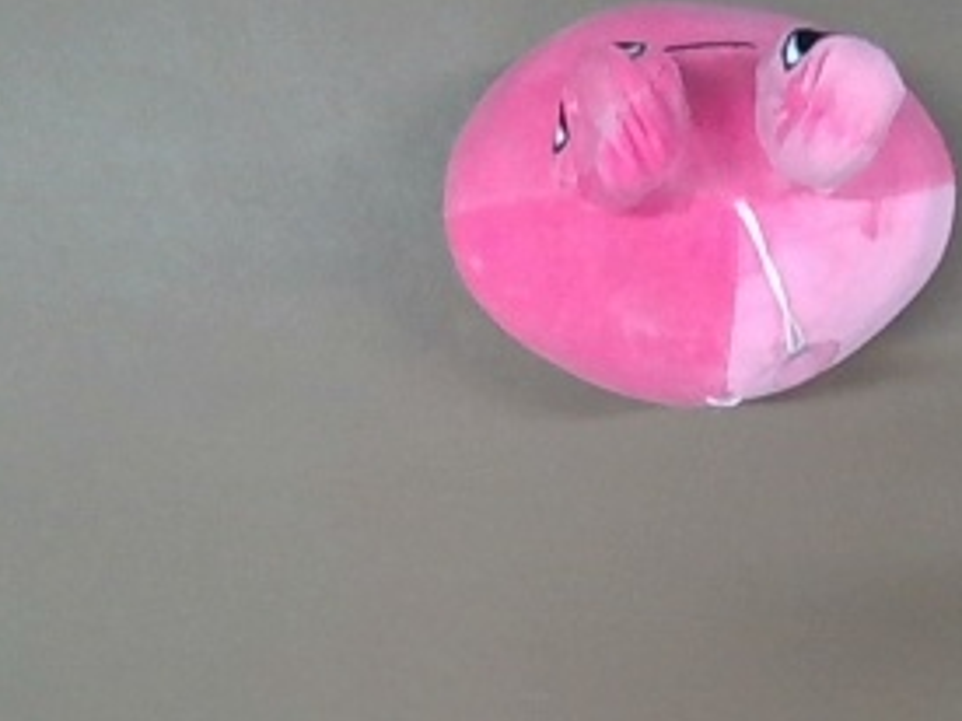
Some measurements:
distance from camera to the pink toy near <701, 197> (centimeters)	45
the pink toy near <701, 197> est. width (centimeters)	19
